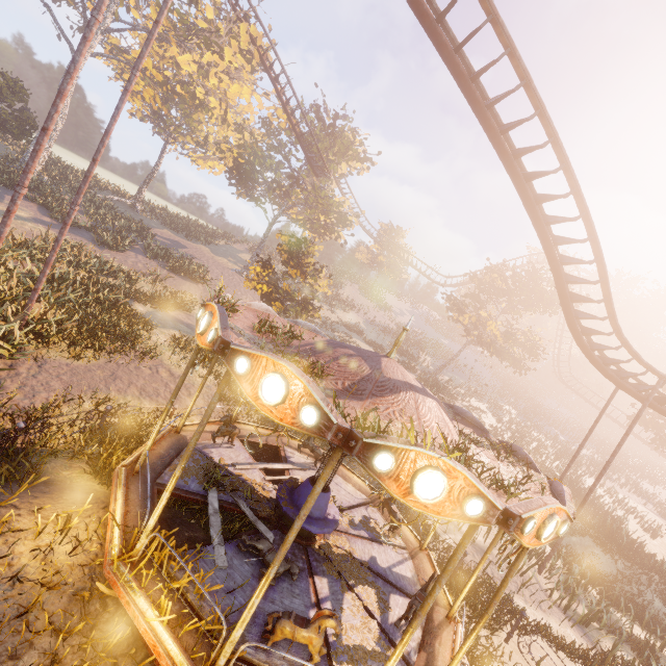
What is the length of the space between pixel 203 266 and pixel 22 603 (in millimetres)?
29284

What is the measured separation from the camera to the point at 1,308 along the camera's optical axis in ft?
30.4

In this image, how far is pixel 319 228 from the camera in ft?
125

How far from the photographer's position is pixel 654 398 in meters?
14.4

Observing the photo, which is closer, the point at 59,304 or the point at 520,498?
the point at 520,498

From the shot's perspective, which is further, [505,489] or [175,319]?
[175,319]

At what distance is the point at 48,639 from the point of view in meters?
4.28

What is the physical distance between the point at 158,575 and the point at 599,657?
15234mm

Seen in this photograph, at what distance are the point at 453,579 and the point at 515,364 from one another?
2795 centimetres

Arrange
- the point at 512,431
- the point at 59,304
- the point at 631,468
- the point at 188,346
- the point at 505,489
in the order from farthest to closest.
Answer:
the point at 631,468, the point at 512,431, the point at 188,346, the point at 59,304, the point at 505,489

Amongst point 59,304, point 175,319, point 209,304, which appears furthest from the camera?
point 175,319

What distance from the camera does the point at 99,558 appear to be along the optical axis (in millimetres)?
5203

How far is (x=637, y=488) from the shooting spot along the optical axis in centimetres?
3616

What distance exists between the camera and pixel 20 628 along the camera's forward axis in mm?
4211

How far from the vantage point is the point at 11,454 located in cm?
635

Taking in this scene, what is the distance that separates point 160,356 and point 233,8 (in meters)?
28.9

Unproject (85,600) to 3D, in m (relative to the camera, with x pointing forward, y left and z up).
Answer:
(4.75, 3.52, -3.82)

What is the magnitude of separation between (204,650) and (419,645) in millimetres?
4191

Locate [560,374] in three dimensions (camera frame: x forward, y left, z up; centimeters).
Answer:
(4800, -3278, -593)

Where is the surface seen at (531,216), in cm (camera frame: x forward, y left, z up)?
(1189, -708, 414)

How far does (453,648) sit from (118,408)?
937 centimetres

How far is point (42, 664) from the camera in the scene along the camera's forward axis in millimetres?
3908

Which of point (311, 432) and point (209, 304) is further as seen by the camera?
point (209, 304)
